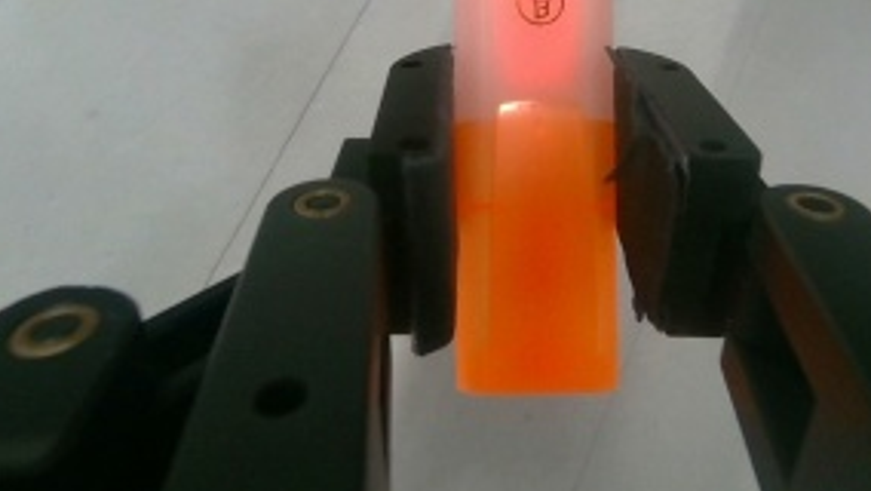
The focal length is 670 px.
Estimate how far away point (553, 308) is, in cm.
9.0
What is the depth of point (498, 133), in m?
0.09
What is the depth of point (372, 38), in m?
0.16
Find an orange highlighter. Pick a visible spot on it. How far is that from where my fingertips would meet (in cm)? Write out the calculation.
Where the fingertips would meet: at (517, 140), depth ≈ 10.8 cm
Orange highlighter: at (535, 127), depth ≈ 8.9 cm
Forward = object depth - fingertip depth = 8.9 - 10.8 = -1.9 cm
Right of the fingertips ≈ 0.2 cm
Down from the fingertips ≈ -0.1 cm
Distance = sqrt(forward^2 + right^2 + down^2) = sqrt((-1.9)^2 + 0.2^2 + (-0.1)^2) = 1.9 cm
